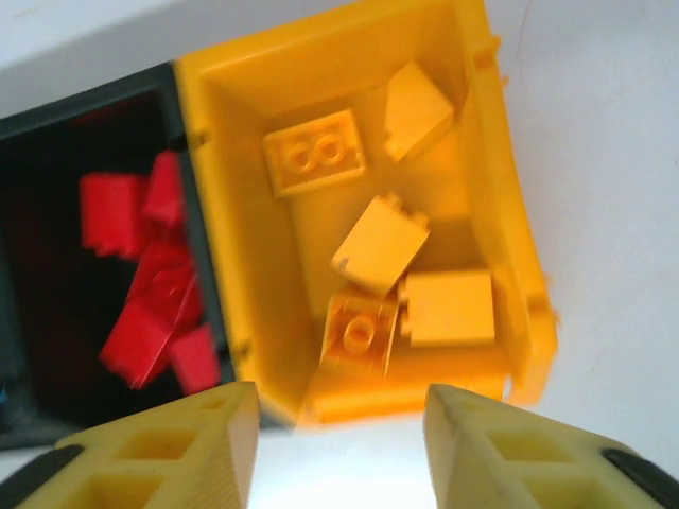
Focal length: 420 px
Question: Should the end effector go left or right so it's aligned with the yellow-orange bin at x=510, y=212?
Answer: Should be right.

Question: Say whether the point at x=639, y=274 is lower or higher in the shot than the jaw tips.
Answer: In the shot, the point at x=639, y=274 appears higher than the jaw tips.

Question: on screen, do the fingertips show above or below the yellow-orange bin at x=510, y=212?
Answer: The fingertips appear below the yellow-orange bin at x=510, y=212 in the photo.

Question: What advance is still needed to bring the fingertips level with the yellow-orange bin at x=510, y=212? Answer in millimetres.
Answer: 71 millimeters or so.

